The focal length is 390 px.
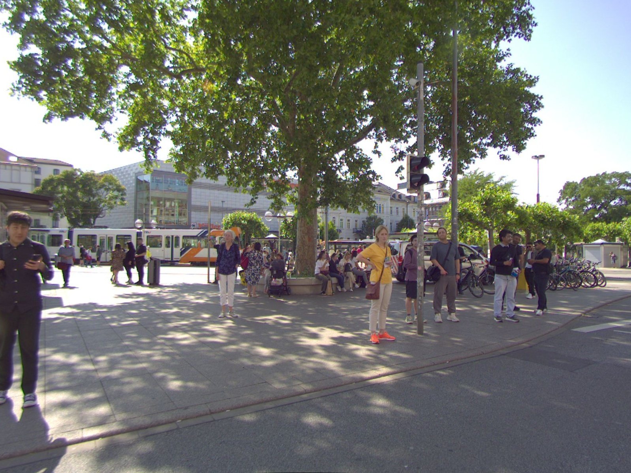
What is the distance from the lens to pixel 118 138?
16625 mm

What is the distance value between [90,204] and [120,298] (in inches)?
2172

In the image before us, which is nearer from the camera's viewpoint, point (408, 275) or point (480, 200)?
point (408, 275)

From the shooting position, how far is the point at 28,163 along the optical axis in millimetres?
71172

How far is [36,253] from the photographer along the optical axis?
3651 millimetres

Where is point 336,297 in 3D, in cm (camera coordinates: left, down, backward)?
(-58, 166, -1089)

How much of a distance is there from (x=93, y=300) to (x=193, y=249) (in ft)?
89.3

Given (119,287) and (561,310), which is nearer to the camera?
(561,310)

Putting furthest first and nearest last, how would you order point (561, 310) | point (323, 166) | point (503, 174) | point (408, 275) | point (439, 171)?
point (503, 174) → point (439, 171) → point (323, 166) → point (561, 310) → point (408, 275)

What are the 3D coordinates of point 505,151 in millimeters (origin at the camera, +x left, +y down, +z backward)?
(-8675, -3718, -17995)

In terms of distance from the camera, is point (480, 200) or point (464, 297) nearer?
point (464, 297)

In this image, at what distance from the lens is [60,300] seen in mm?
9693

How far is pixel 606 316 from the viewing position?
8.25m

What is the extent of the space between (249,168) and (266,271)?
3.70 metres

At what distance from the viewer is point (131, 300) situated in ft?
31.3

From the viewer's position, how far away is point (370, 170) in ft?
54.8

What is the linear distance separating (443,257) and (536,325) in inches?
78.5

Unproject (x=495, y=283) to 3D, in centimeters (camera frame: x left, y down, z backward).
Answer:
(-367, 92, -802)

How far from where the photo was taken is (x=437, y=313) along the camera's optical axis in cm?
793

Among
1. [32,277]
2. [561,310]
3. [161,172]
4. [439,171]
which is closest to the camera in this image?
[32,277]

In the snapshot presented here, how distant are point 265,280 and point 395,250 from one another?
6.54m

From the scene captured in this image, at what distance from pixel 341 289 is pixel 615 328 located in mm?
7578

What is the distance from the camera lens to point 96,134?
1413 centimetres
